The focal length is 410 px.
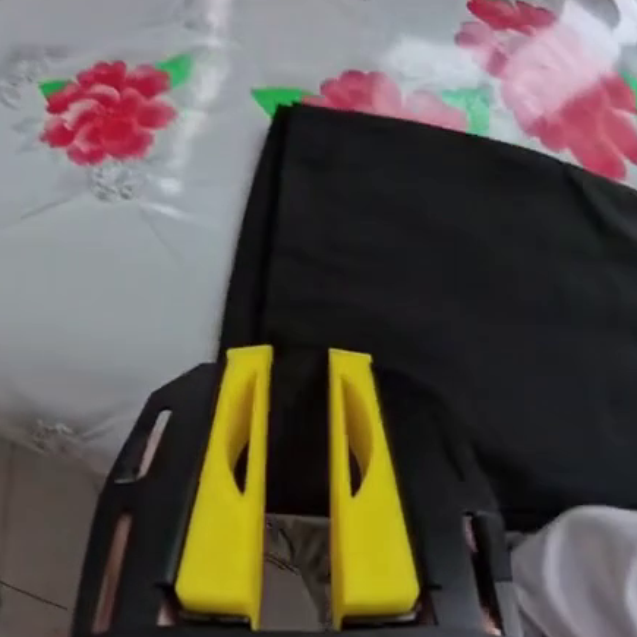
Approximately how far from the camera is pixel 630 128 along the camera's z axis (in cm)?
34.0

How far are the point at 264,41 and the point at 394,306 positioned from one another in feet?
0.721

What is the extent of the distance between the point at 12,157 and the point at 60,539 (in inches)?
46.64

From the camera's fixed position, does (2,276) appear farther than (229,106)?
No

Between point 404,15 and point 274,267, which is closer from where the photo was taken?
point 274,267

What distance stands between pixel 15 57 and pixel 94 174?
152 mm

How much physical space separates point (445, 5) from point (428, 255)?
279 mm

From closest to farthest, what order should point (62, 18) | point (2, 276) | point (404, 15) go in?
1. point (2, 276)
2. point (62, 18)
3. point (404, 15)

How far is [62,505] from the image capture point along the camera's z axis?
0.969 m

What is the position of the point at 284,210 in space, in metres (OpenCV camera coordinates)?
(-0.019, -0.062, 0.232)

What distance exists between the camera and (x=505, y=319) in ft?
0.755

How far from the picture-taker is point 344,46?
0.281 m

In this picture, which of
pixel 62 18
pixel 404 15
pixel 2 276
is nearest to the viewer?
pixel 2 276

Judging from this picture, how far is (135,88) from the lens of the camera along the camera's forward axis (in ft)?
0.793

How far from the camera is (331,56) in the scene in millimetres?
276

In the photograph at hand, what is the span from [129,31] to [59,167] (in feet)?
0.426

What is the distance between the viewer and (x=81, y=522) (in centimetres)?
96.5

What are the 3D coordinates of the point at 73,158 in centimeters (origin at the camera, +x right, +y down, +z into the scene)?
(-15.1, -10.2, 22.1)

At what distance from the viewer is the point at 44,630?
0.859 m

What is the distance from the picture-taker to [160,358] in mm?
208

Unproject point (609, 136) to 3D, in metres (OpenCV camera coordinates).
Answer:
(0.284, -0.182, 0.325)

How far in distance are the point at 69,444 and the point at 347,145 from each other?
0.247 m

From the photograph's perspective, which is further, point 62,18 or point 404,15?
point 404,15
